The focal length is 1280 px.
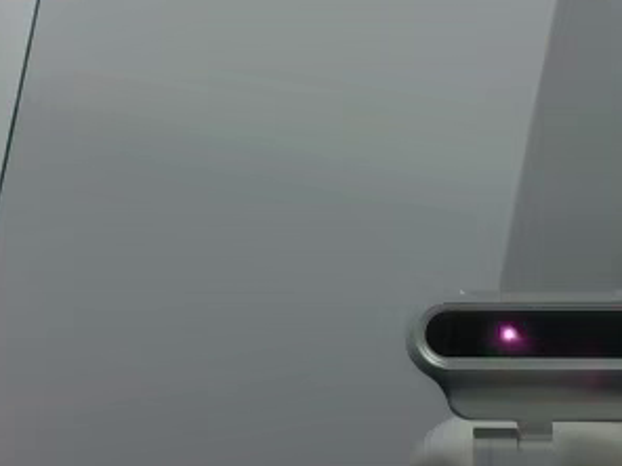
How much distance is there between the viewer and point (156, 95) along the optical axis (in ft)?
3.017

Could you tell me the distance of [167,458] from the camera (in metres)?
0.942

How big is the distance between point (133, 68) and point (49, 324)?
199mm

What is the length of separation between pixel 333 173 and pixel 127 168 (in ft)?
0.491

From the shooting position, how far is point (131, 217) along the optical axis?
3.040 ft

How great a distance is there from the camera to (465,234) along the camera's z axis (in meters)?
0.934

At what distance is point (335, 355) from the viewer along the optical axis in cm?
93.6

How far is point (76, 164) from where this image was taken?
0.923 m

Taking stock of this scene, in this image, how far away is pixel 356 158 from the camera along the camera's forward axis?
0.926 metres

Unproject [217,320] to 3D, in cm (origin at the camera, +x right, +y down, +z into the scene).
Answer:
(-6.8, 6.4, 93.3)

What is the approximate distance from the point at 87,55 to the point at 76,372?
0.767 ft

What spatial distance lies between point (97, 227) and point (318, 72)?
197mm

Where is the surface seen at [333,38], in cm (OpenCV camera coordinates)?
(1.6, -14.0, 91.8)

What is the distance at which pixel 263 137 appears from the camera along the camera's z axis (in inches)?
36.33

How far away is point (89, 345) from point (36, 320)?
43 millimetres

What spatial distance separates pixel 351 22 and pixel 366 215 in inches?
5.49

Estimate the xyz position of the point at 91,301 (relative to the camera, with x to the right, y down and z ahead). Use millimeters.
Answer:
(-161, 51, 932)

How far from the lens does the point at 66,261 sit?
3.047 ft
